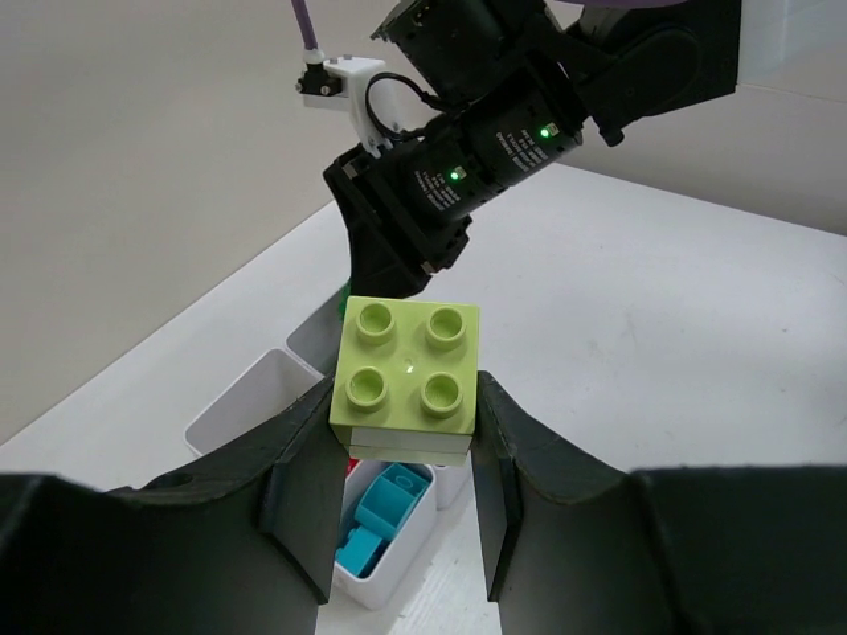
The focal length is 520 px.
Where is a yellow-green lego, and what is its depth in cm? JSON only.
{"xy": [404, 393], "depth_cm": 11.2}
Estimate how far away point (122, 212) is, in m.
0.509
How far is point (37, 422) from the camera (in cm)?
51.4
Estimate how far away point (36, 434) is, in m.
0.504
